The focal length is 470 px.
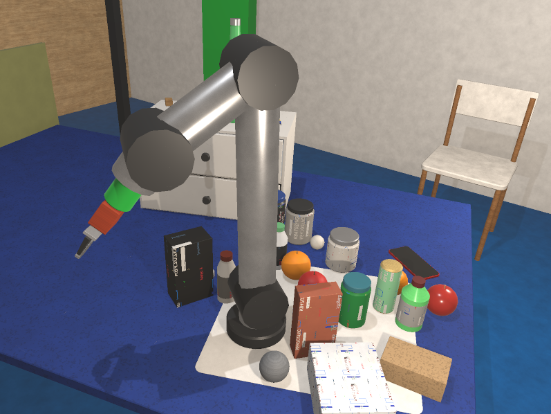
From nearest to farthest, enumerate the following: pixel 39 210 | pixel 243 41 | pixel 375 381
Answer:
1. pixel 243 41
2. pixel 375 381
3. pixel 39 210

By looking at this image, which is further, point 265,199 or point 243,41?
point 265,199

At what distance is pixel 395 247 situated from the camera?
4.712 ft

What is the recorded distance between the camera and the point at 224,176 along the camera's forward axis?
4.763ft

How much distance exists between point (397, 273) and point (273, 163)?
0.446 meters

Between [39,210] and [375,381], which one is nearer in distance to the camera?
[375,381]

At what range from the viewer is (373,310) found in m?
1.174

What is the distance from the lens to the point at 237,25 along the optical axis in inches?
52.96

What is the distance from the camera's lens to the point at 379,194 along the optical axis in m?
1.749

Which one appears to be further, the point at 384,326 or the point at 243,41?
the point at 384,326

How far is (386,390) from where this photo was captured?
2.845 feet

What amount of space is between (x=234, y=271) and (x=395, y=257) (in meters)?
0.547

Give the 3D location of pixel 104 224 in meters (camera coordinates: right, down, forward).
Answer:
(-0.294, 0.030, 0.800)

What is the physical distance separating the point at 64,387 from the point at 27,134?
1.101 meters

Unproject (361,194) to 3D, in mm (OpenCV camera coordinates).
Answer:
(320, -45, 1741)

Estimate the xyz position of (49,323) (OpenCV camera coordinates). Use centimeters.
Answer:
(-52.2, 26.9, 107.7)

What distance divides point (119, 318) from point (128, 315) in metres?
0.020

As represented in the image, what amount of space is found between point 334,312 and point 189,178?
70.5cm

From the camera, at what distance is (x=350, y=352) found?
3.103 feet

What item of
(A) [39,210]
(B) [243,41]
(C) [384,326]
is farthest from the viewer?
(A) [39,210]

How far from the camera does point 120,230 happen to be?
4.731 ft

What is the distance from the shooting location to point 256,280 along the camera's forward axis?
979mm

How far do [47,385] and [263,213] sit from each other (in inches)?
51.38
